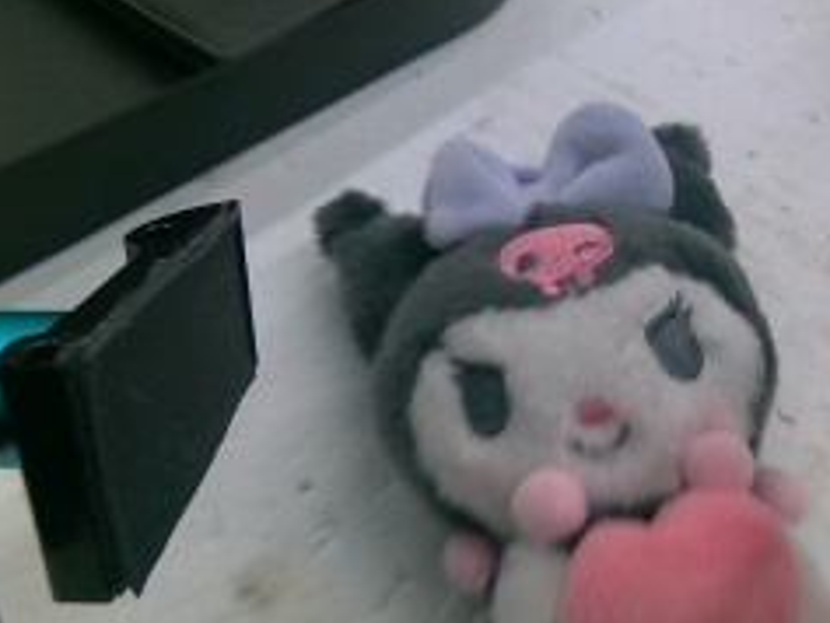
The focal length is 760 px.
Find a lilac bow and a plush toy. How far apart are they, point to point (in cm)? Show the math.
Lilac bow: at (604, 162), depth ≈ 14.0 cm
Plush toy: at (562, 330), depth ≈ 11.3 cm
Gap in the image plane ≈ 2.9 cm
Depth gap = 14.0 − 11.3 = 2.7 cm
Total distance = √(gap in the image plane² + depth gap²) = √(2.9² + 2.7²) = 4.0 cm
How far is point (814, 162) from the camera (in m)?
0.226
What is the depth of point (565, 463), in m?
0.108
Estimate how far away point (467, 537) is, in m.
0.117
